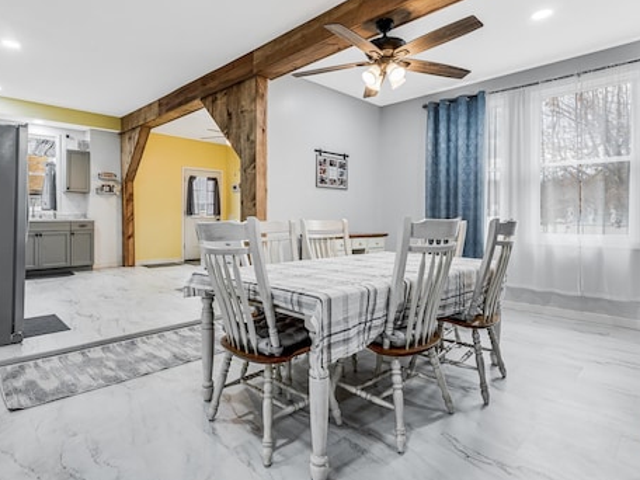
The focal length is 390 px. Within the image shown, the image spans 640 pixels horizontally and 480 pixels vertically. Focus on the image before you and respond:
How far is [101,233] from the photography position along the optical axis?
256 inches

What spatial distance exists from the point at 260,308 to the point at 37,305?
330 centimetres

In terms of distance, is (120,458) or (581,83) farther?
(581,83)

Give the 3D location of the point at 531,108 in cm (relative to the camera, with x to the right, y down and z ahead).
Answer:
(224, -142, 421)

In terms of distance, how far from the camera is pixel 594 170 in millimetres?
3883

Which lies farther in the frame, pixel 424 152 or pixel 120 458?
pixel 424 152

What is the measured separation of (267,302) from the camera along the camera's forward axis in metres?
1.60

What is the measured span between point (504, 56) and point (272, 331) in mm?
3769

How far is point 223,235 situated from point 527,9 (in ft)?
9.90

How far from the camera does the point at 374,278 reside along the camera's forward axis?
6.32 ft

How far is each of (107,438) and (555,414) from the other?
224 cm

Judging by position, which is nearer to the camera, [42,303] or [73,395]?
[73,395]

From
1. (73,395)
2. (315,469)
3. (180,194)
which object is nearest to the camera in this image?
(315,469)

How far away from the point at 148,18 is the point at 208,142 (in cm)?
497

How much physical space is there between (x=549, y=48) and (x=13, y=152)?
4.76m

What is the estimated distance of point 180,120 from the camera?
607 centimetres

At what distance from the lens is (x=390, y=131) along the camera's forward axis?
555cm

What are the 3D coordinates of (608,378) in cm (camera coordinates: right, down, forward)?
(183, 87, 267)

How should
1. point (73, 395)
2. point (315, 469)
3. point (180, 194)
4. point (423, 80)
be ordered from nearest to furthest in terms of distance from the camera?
point (315, 469), point (73, 395), point (423, 80), point (180, 194)

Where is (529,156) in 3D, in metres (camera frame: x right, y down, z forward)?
(2.23, -0.91, 4.25)

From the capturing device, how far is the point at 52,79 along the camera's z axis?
14.6 feet

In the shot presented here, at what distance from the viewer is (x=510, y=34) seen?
134 inches

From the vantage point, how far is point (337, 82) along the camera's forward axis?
4.56 metres
